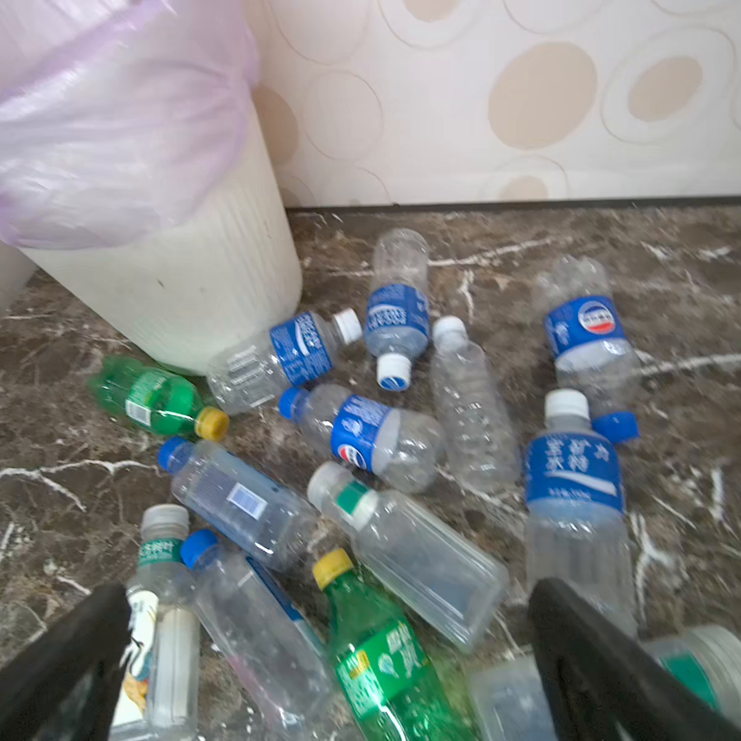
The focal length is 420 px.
After going 300 millimetres forward, am I still short of the plastic bottles?

no

Does the end effector need a leftward or rightward shift to align with the white-capped bottle?

right

What's the camera's distance to the white-capped bottle? No need to be exact. Say it as you would aloud.

two hundred thirty-nine millimetres

Homework: in the wrist camera image, how far above or below the gripper axis is the white-capped bottle? No need to be exact. Say it as you would aloud.

down one hundred sixty-six millimetres

How far left or right should I steer the arm to line up with the plastic bottles? No need to be exact. Say it as you would aloud.

right forty-three millimetres

